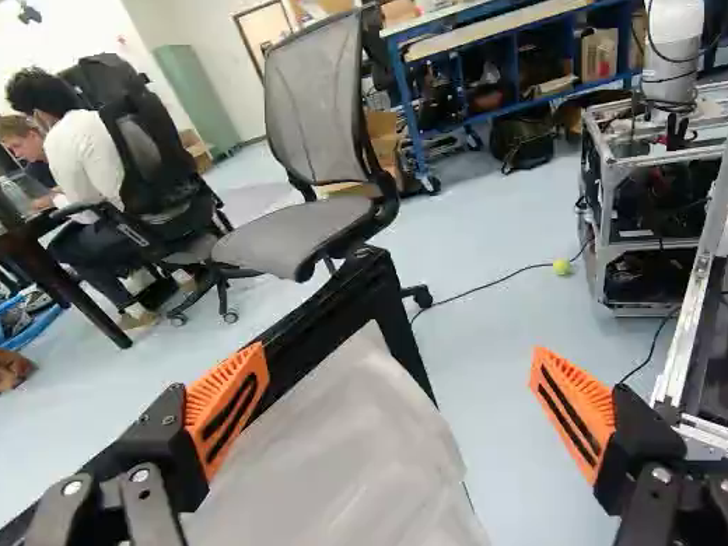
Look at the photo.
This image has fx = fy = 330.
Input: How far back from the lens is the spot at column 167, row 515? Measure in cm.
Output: 9.7 centimetres
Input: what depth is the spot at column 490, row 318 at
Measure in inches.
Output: 48.5 inches
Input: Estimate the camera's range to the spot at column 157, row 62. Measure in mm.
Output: 5831 millimetres
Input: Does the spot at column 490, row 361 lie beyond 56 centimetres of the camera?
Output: yep
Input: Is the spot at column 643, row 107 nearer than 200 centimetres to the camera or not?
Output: yep
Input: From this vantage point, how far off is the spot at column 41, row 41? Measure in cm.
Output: 556.8 centimetres
